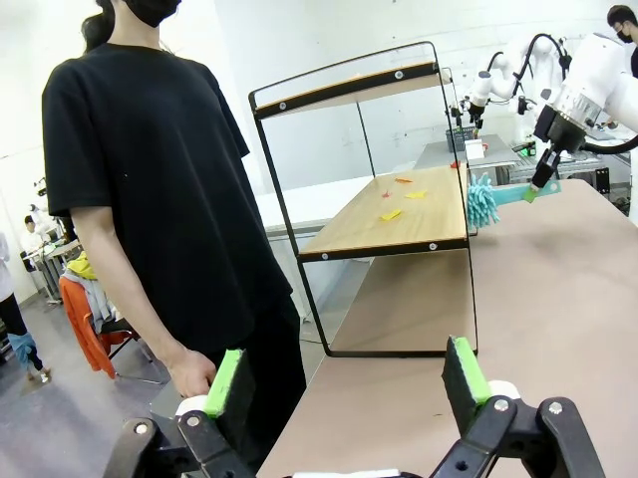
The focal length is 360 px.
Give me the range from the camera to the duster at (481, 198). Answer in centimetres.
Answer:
64.3
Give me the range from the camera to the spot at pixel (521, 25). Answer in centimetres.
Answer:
271.1
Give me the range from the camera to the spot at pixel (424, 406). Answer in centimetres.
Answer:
35.7
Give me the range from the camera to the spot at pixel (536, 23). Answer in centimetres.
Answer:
264.5
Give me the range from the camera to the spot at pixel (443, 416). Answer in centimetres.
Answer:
33.5
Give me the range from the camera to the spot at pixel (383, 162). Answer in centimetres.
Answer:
371.9
